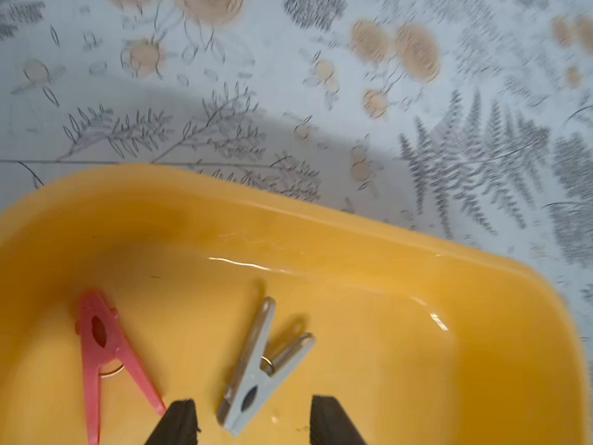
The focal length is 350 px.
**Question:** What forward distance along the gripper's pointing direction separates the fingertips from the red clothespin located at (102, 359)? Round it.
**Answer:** Approximately 4 centimeters.

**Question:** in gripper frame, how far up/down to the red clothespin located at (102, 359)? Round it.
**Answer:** Move the gripper 2 centimeters down.

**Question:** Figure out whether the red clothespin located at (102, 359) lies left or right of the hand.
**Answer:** The answer is left.

